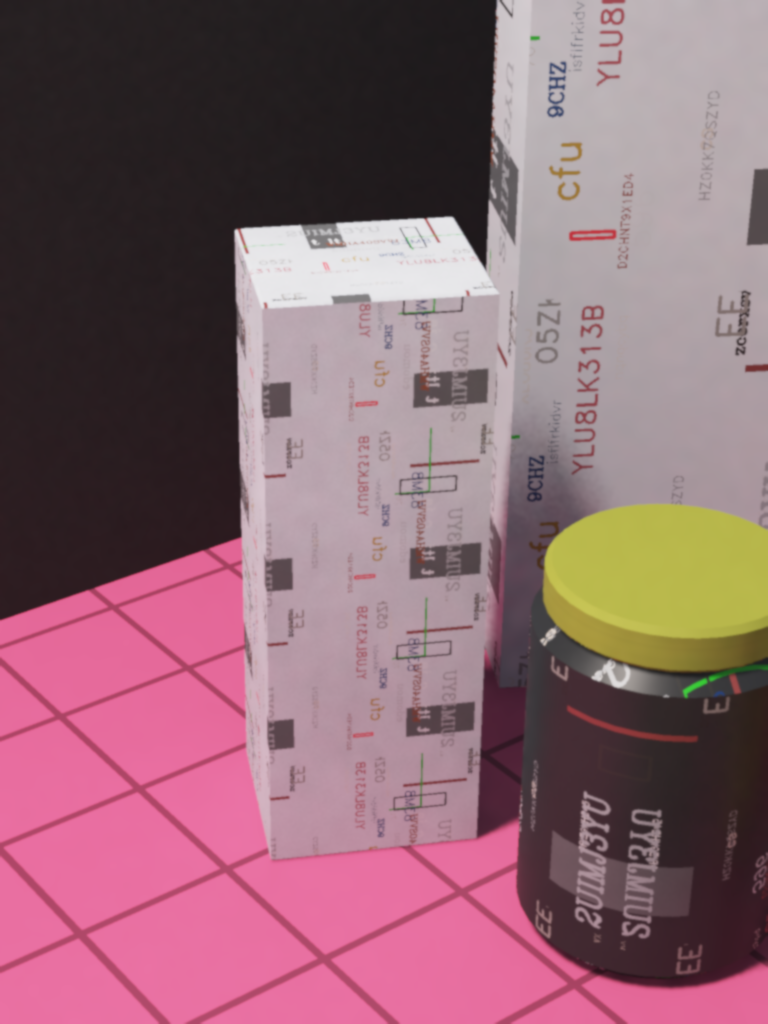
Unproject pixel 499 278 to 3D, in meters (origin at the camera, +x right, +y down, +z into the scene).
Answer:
(0.042, -0.084, 0.751)

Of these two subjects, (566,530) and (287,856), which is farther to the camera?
(287,856)

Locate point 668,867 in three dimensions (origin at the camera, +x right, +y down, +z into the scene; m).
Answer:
(0.086, 0.107, 0.627)

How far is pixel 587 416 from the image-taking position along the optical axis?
2.452 feet

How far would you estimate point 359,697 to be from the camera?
67.9cm

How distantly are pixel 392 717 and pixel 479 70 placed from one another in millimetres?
322

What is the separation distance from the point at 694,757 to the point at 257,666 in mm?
162

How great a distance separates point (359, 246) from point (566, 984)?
0.788ft

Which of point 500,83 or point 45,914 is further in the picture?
point 500,83

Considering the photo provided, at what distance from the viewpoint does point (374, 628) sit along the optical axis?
66.7 centimetres

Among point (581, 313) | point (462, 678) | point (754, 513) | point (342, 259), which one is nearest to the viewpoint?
point (342, 259)

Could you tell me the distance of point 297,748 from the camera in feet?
2.244

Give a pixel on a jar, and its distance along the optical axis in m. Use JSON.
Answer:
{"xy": [648, 742], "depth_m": 0.606}

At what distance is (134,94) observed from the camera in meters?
0.779

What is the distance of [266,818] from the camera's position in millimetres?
708

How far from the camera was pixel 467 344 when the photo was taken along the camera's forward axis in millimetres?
625

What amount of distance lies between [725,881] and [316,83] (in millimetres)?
368

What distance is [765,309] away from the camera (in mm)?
737
